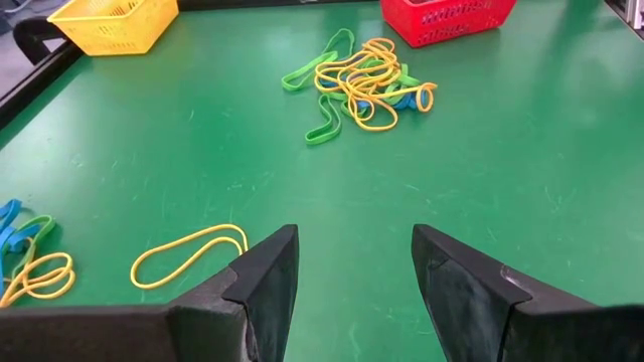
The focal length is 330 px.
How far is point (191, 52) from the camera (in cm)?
43.6
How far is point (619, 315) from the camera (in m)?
0.039
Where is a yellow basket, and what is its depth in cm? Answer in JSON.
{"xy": [113, 26], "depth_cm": 40.5}
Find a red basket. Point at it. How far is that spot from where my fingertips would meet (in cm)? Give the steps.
Where the fingertips would meet: at (355, 241), depth ≈ 11.0 cm
Red basket: at (430, 21), depth ≈ 36.6 cm
Ahead = object depth − fingertip depth = 36.6 − 11.0 = 25.6 cm
Right of the fingertips ≈ 10.9 cm
Down from the fingertips ≈ -20.3 cm
Straight-line distance = √(ahead² + right² + down²) = √(25.6² + 10.9² + (-20.3)²) = 34.4 cm
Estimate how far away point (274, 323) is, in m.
0.076
